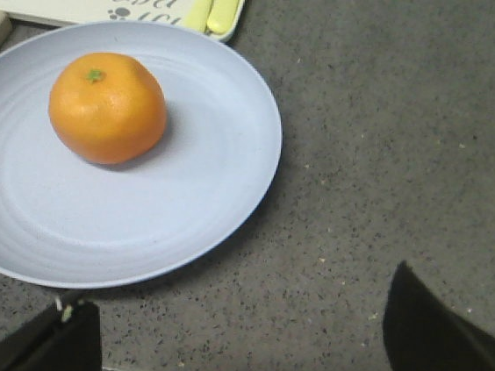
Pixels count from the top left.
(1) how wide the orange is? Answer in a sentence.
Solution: The real-world width of the orange is close to 0.071 m.
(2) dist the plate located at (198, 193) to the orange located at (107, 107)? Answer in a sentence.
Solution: The orange lies at a distance from the plate of about 0.079 m.
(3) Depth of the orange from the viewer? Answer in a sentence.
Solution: In this image, the depth of the orange is roughly 0.258 m.
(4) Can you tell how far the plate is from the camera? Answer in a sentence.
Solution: The camera depth at the plate is 0.290 m.
